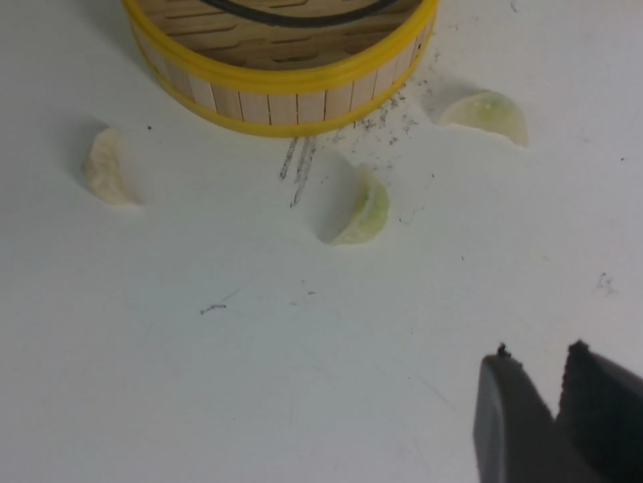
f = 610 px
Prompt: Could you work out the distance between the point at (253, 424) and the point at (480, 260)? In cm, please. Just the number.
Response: 17.9

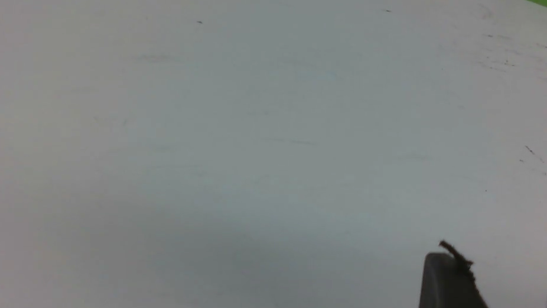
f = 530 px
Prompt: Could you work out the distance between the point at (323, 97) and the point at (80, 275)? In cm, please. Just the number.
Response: 17.3

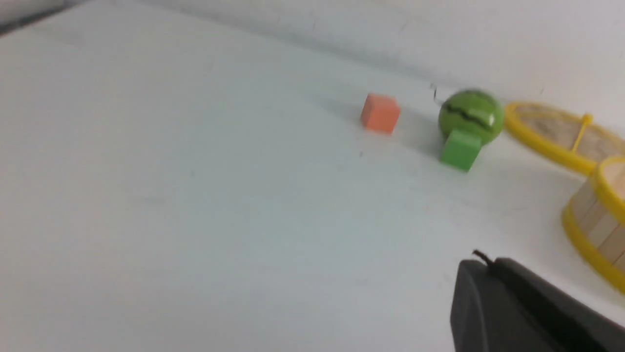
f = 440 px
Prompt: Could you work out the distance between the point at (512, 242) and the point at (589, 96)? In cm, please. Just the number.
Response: 50.3

